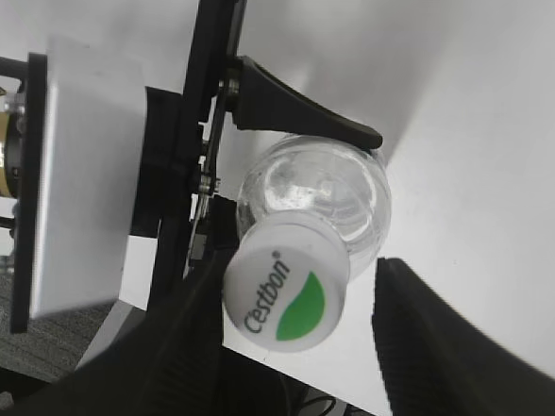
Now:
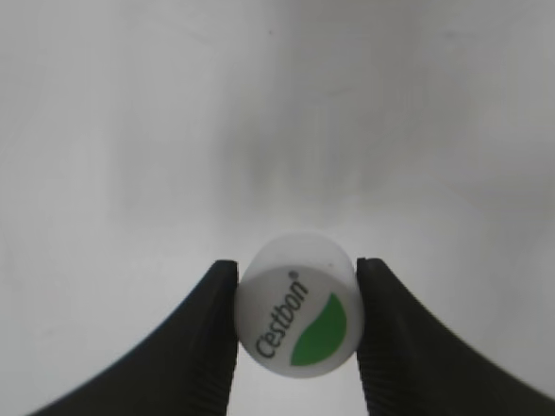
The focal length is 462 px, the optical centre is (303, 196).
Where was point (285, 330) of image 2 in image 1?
moved
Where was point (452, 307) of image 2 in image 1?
out of view
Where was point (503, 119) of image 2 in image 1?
out of view
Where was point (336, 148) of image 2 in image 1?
out of view
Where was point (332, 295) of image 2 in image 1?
moved
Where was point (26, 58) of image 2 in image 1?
[541, 122]
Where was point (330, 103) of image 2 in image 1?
out of view
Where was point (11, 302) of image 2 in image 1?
[449, 235]
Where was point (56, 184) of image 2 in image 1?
[514, 187]
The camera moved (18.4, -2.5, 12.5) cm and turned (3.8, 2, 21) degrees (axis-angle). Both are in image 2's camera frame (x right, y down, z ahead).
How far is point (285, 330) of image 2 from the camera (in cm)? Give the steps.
In image 1: it moved, so can't triangulate
Depth ≈ 10.2 cm
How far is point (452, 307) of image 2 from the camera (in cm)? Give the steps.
In image 1: out of view, so can't triangulate
Depth ≈ 15.7 cm
